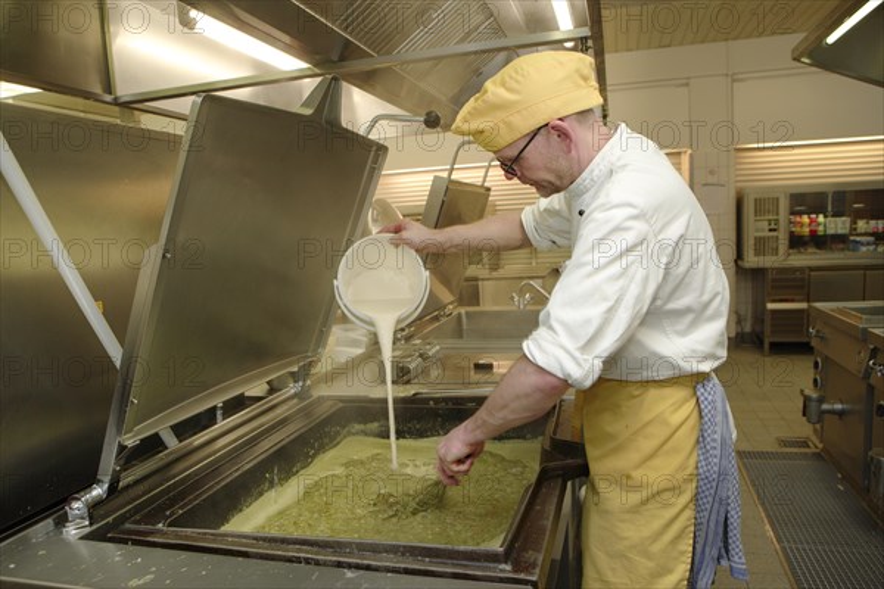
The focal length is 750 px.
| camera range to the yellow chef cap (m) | 1.36 |
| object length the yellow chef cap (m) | 0.28 |
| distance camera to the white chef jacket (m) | 1.25 |
